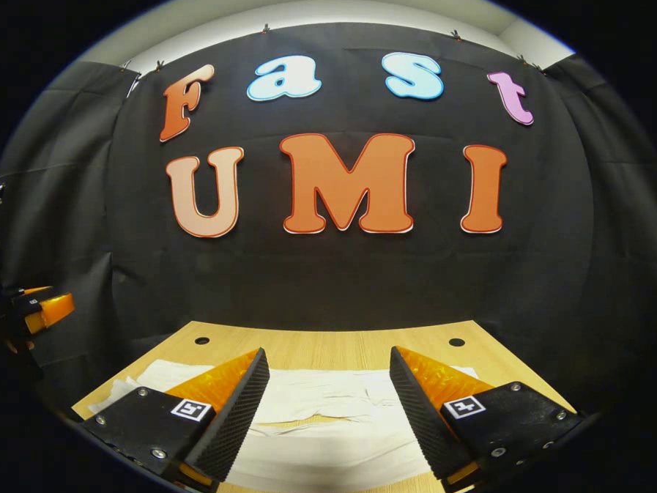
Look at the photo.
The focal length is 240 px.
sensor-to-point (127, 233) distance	0.562 meters
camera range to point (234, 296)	0.723 meters
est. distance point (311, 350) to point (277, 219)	0.452 meters
